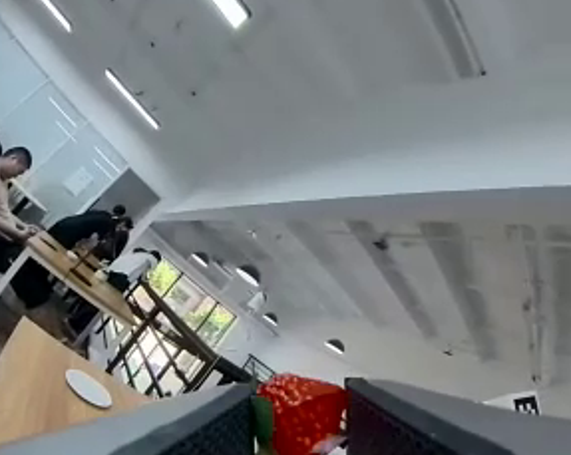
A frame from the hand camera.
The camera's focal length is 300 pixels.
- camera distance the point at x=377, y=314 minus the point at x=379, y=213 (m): 5.5
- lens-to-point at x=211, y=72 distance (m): 4.0
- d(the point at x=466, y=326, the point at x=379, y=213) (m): 4.3
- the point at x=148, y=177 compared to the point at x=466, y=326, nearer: point at x=466, y=326
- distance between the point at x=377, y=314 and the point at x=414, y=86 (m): 6.0
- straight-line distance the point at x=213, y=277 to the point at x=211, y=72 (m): 5.4
